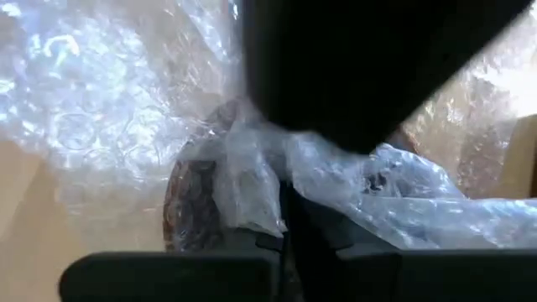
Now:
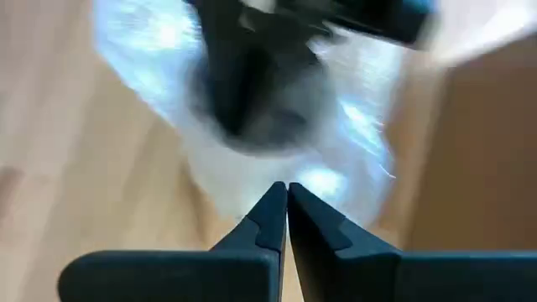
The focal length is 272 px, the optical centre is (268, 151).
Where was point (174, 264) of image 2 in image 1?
on the gripper
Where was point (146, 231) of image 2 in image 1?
out of view
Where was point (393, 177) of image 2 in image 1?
hidden
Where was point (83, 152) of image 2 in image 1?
[13, 239]
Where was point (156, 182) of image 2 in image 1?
hidden
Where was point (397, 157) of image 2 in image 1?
hidden
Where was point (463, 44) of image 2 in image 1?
out of view
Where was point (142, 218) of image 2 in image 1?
out of view
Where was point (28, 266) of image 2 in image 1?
out of view
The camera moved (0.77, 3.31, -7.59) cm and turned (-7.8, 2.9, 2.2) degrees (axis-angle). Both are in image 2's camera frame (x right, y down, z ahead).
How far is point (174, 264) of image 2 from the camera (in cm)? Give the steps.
Match in image 1: it moves with the camera, so can't triangulate
Estimated depth ≈ 3.4 cm
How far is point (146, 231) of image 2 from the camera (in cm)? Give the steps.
Match in image 1: out of view, so can't triangulate
Estimated depth ≈ 22.7 cm
